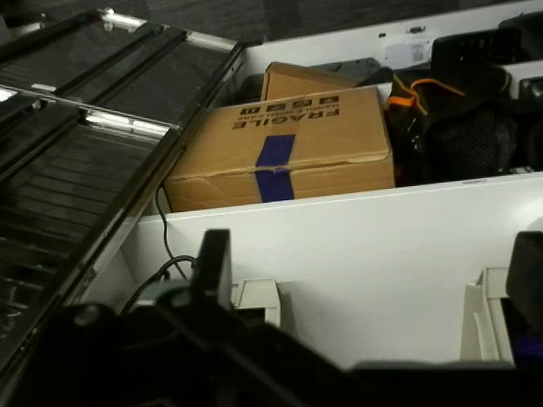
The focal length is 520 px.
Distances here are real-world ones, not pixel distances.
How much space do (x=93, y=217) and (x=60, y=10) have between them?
126.3cm

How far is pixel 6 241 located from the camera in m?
0.540

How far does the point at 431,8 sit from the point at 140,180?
1.143m

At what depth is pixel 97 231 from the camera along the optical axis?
0.560m

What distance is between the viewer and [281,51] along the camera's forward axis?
56.45 inches

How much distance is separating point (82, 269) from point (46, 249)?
0.155 ft

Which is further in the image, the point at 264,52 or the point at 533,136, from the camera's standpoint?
the point at 264,52

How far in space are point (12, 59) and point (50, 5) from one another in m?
0.737

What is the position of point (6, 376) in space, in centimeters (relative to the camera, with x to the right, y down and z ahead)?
(-20.7, 13.6, 40.2)

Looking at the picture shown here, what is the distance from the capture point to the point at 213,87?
1067 millimetres

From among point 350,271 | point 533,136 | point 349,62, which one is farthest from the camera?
point 349,62

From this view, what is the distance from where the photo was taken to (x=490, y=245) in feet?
1.964

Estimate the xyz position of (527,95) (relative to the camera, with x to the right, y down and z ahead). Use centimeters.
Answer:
(44.8, -18.9, 90.6)

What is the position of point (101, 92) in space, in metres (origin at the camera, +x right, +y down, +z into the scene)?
(-0.296, -0.194, 0.911)

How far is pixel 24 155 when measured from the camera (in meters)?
0.692

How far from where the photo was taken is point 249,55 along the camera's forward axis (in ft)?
4.720

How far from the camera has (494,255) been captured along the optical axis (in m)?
0.603

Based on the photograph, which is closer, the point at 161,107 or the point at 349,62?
the point at 161,107

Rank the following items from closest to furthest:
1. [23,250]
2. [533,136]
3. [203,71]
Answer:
1. [23,250]
2. [533,136]
3. [203,71]

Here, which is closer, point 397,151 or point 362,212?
point 362,212

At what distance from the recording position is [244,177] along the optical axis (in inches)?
28.87

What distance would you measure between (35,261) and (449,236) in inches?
17.87

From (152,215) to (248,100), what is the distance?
2.084ft
